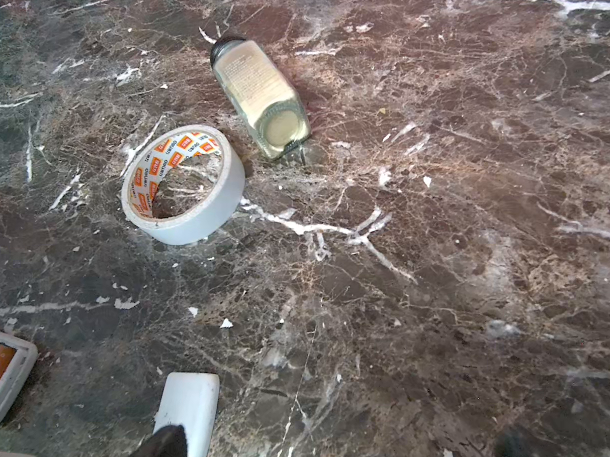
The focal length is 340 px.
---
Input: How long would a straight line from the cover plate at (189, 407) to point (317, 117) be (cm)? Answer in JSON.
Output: {"answer_cm": 22.0}
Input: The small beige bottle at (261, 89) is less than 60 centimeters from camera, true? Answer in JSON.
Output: {"answer": true}
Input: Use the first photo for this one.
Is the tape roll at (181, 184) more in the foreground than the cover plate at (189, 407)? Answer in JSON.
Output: {"answer": false}
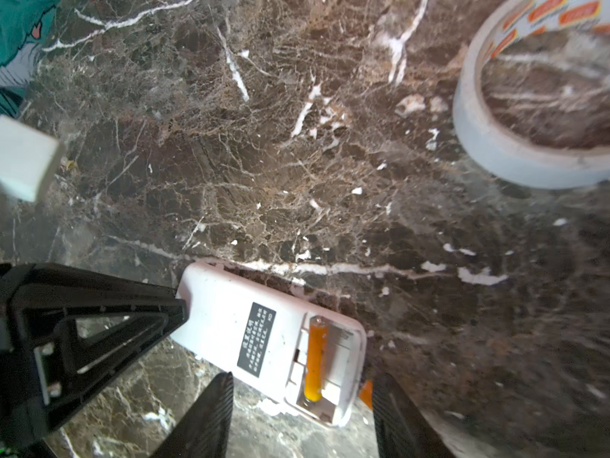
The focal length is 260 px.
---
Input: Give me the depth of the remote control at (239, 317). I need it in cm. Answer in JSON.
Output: {"answer_cm": 15.7}
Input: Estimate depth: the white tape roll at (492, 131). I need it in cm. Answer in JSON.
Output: {"answer_cm": 12.2}
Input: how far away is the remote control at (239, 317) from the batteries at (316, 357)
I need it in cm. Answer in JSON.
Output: {"answer_cm": 5.3}
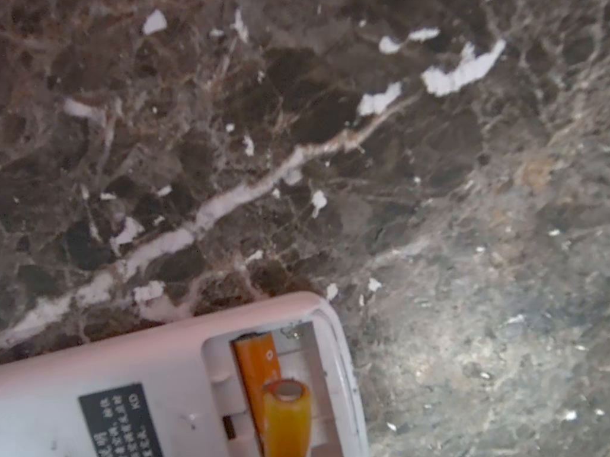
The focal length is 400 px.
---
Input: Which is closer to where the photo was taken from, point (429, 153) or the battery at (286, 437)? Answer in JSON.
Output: {"answer": "battery at (286, 437)"}
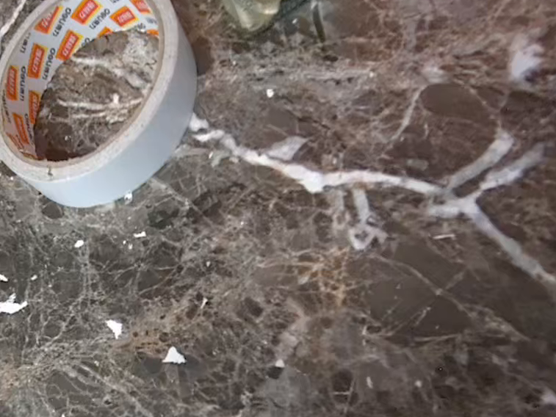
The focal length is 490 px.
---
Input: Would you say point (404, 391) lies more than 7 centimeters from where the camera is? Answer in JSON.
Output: {"answer": true}
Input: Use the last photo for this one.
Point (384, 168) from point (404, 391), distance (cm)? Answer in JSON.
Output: {"answer_cm": 7.1}
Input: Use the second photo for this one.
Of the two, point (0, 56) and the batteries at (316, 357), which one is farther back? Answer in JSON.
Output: {"answer": "point (0, 56)"}
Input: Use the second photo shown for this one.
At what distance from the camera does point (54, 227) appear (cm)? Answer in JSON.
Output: {"answer_cm": 27.1}
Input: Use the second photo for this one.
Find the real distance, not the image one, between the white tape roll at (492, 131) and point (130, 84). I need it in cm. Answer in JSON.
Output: {"answer_cm": 32.0}
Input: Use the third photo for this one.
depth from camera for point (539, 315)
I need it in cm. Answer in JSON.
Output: {"answer_cm": 11.5}
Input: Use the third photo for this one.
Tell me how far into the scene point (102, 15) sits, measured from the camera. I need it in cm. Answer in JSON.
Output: {"answer_cm": 10.5}
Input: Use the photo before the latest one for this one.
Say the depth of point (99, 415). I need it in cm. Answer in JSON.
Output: {"answer_cm": 9.7}
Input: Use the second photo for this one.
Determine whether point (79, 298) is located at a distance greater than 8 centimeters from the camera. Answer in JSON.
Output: {"answer": true}
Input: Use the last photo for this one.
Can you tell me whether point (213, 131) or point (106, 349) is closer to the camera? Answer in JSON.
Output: {"answer": "point (106, 349)"}
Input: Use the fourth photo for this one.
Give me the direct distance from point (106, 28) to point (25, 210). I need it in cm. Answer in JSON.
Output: {"answer_cm": 8.9}
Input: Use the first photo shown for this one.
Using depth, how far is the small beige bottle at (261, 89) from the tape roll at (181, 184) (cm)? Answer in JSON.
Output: {"answer_cm": 10.2}
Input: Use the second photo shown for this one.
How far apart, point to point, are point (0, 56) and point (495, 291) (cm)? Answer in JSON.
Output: {"answer_cm": 62.7}
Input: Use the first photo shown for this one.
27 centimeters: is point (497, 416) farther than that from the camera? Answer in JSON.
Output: {"answer": false}
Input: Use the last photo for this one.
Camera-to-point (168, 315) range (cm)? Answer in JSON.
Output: {"answer_cm": 18.1}
